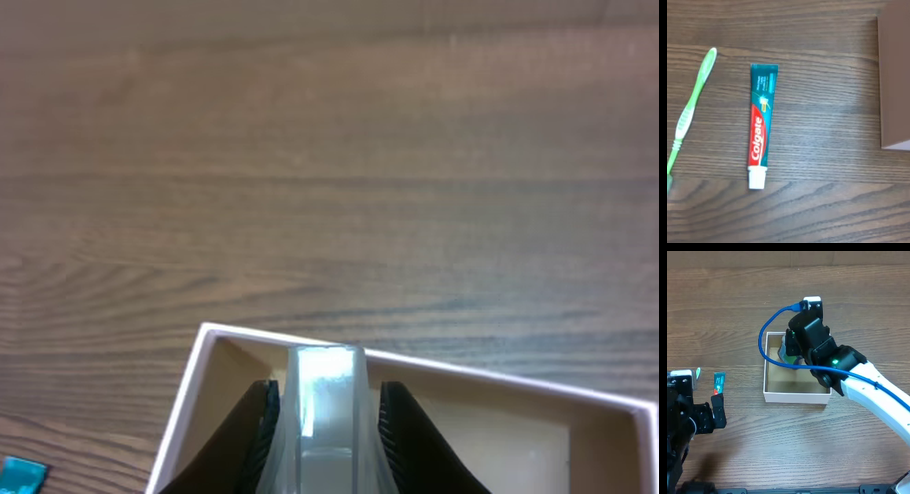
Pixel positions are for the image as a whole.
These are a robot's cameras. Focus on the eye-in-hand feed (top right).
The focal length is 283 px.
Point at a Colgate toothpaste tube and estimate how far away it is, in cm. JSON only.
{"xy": [759, 125], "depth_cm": 31.3}
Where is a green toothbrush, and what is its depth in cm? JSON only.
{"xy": [688, 118], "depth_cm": 31.8}
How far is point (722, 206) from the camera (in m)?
0.297
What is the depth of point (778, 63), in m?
0.358
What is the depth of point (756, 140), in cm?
30.9
